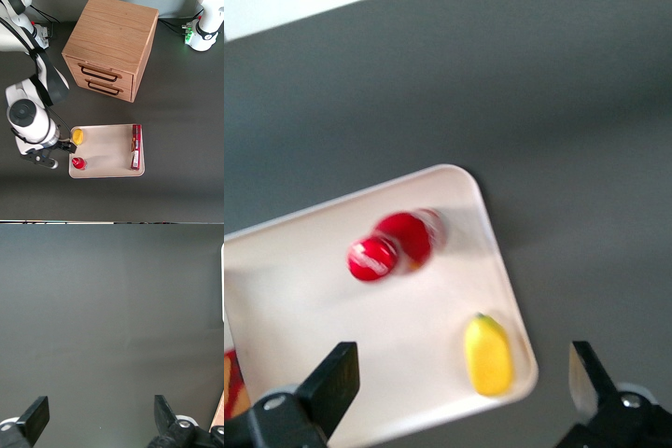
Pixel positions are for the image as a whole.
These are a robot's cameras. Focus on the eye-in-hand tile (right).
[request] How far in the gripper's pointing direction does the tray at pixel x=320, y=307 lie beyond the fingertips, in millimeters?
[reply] Approx. 228mm.
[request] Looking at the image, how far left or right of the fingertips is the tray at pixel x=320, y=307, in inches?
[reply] From here, 6.6in left.
